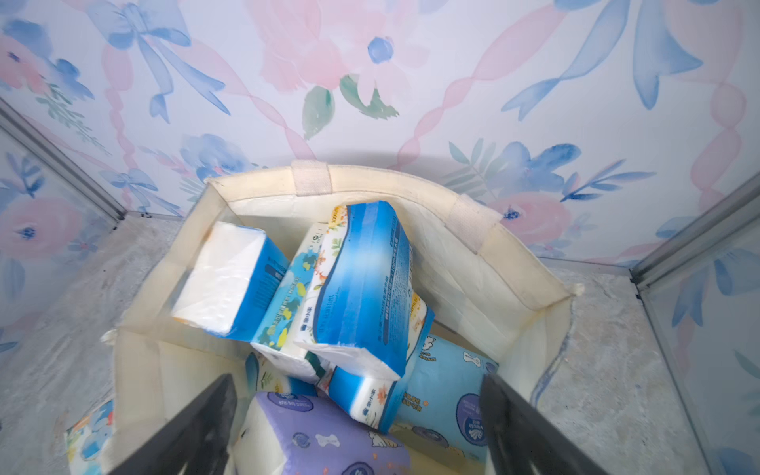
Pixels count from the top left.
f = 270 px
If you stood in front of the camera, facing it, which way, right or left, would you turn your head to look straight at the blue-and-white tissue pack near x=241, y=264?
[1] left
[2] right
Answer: [2]
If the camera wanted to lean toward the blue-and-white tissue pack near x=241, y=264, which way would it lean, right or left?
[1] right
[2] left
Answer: [2]
